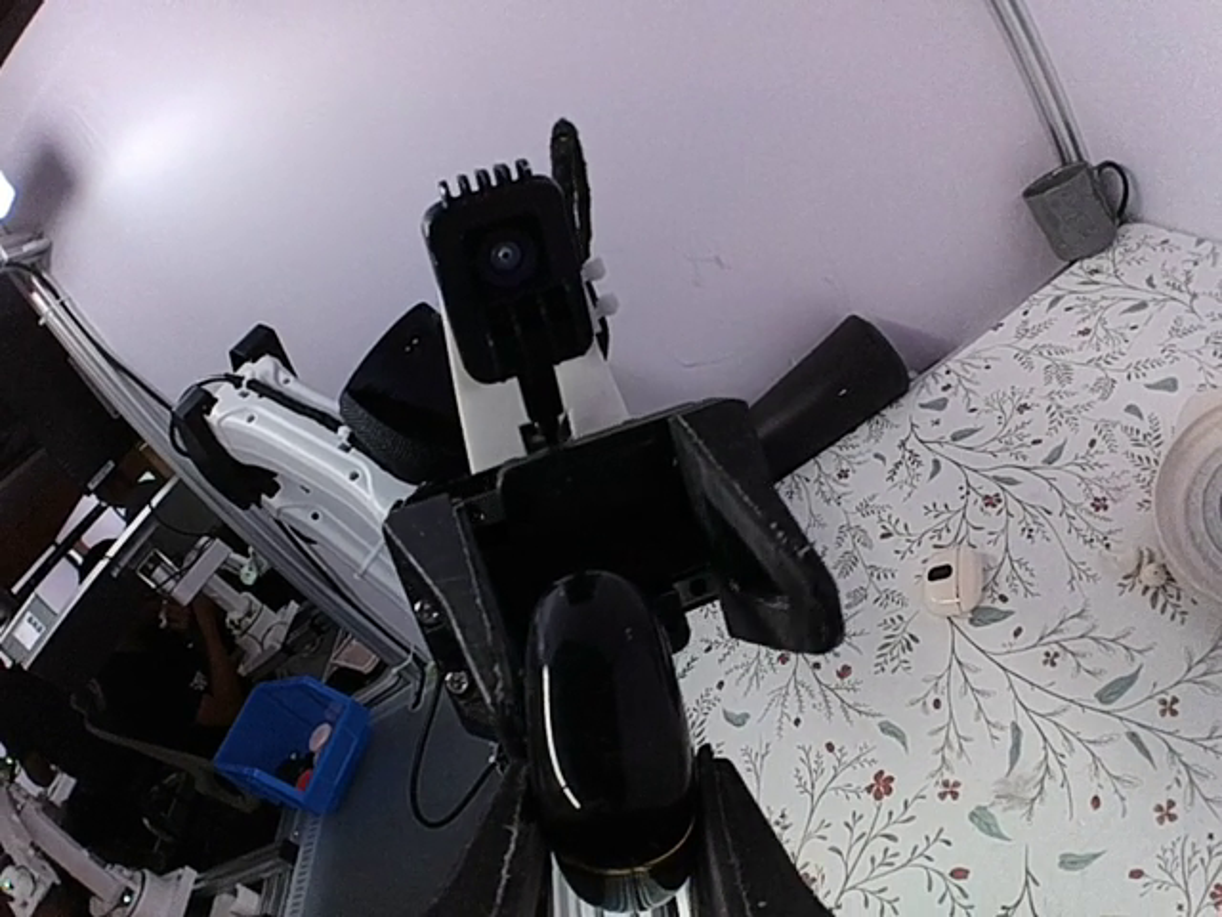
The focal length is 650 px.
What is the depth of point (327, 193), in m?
0.556
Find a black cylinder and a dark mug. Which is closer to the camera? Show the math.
Black cylinder: at (854, 373), depth ≈ 60.3 cm
Dark mug: at (1075, 214), depth ≈ 54.3 cm
Compare the depths: 54.3 < 60.3
Closer: dark mug
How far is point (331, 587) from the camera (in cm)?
72.8
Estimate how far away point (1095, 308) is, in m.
0.506
